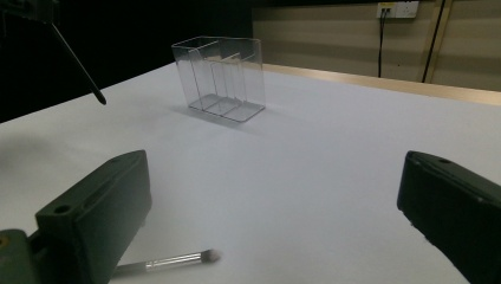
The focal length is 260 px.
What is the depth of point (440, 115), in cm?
32.0
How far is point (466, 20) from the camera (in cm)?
110.6
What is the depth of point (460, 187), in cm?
6.5
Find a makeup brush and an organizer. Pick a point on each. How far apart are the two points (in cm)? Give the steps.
Makeup brush: at (207, 257), depth ~ 19.1 cm
Organizer: at (218, 62), depth ~ 33.0 cm
Difference in the image plane ~ 18.8 cm
Depth difference = 33.0 - 19.1 = 13.9 cm
Total distance = sqrt(difference in the image plane**2 + depth difference**2) = sqrt(18.8**2 + 13.9**2) = 23.4 cm
